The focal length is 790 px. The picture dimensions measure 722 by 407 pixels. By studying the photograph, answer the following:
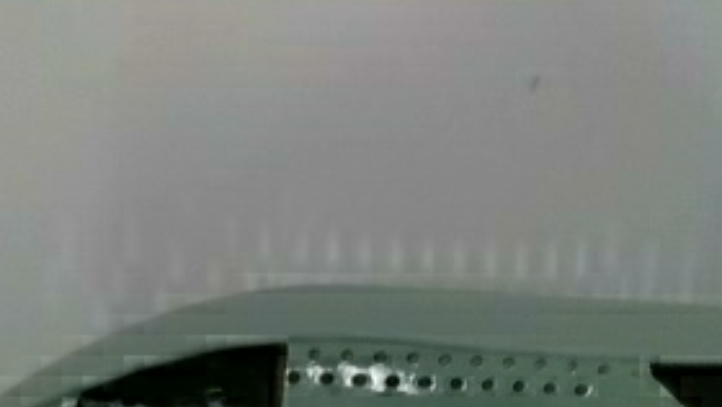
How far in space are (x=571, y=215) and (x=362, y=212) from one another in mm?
47

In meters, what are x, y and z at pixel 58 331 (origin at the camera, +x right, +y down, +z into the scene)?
(-0.072, 0.030, 0.186)

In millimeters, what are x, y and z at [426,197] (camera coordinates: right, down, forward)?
(15, -2, 187)

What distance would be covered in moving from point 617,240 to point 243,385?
0.333 feet

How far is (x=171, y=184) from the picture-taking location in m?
0.187

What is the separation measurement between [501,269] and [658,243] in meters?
0.035

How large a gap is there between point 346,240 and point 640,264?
0.066m

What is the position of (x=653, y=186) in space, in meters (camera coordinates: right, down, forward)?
(0.065, -0.004, 0.183)

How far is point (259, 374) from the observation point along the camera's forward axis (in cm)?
12.1

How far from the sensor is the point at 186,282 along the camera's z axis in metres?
0.188

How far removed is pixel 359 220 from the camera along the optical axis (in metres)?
0.188

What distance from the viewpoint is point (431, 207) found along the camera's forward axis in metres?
0.187

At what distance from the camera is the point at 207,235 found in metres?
0.188

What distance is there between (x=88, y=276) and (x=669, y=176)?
0.443ft

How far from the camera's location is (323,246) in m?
0.188

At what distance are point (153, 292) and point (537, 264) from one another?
3.54 inches

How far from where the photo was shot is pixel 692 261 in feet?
0.603

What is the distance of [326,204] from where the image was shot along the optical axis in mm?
188
